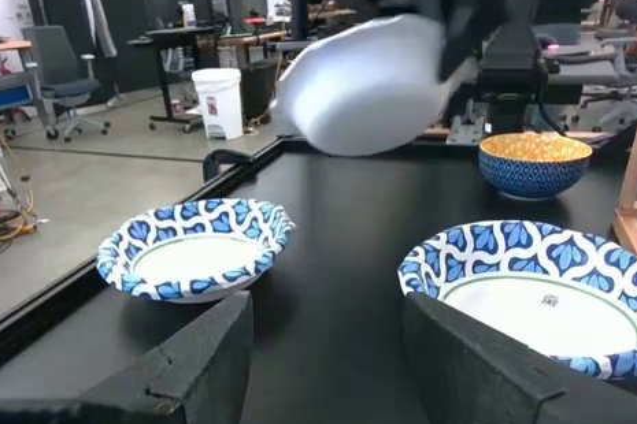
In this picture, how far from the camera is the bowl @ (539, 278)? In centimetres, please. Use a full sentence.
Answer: The distance from the camera to the bowl @ (539, 278) comes out to 35.9 cm.
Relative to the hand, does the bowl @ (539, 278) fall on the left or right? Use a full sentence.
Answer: To center on the bowl @ (539, 278), the arm must translate right.
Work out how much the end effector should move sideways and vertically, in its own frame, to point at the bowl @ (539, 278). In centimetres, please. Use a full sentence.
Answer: The sideways and vertical offset from the gripper's axis to the bowl @ (539, 278) is 19.3 cm right and 10.2 cm down.
